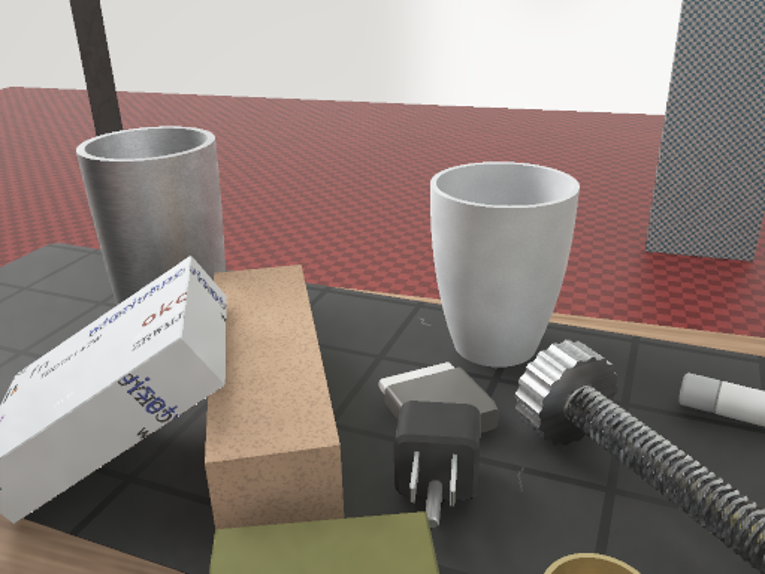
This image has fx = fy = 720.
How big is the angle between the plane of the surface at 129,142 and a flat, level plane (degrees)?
89
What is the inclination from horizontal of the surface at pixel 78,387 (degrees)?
31
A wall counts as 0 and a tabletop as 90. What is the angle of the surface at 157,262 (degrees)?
3
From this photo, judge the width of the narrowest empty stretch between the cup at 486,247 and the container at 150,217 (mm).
114
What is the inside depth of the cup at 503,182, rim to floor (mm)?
77
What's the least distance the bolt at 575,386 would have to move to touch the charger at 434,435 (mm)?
21
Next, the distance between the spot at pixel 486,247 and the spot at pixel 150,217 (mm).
162
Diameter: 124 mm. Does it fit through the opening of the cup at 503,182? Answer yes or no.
no
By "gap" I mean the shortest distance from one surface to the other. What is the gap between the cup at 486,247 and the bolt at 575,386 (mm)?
33
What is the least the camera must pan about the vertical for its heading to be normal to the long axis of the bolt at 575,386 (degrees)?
63
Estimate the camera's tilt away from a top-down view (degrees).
64
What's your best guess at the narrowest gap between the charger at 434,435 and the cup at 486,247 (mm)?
60
